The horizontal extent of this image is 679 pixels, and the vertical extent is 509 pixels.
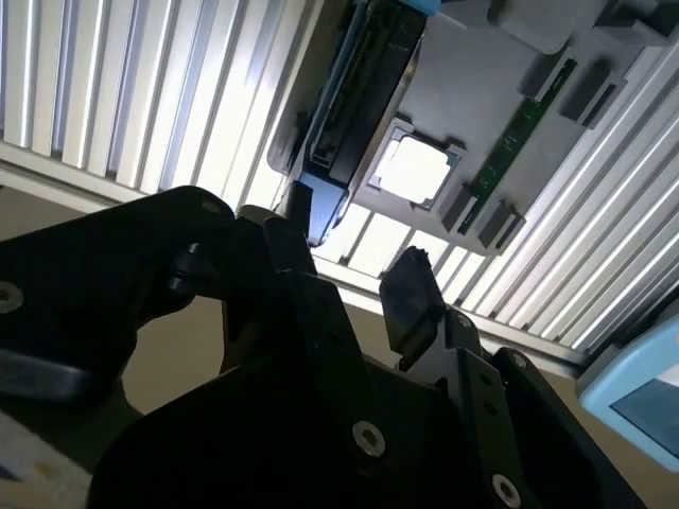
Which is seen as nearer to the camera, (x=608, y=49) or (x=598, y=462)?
(x=598, y=462)

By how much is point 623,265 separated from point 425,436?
0.38m

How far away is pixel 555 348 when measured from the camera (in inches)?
16.53

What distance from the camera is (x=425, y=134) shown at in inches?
11.87

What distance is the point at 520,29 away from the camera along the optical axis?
14.9 centimetres

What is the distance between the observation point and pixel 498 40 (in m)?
0.27

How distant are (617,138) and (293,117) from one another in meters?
0.24

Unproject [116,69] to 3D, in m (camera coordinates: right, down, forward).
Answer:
(-0.152, -0.126, 0.286)

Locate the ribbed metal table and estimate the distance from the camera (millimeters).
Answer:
[128,86], 292 millimeters

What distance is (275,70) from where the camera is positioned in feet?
0.94

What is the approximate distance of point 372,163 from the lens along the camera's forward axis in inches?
11.89

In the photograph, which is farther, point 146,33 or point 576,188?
point 576,188

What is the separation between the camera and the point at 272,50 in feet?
0.92

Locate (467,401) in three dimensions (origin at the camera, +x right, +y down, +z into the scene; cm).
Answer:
(2.6, 3.0, 8.4)

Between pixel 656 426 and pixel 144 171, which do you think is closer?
pixel 144 171

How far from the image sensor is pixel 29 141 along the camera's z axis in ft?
1.03

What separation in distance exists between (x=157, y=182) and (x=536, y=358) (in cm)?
39.2

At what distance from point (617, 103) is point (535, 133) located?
7.8 cm
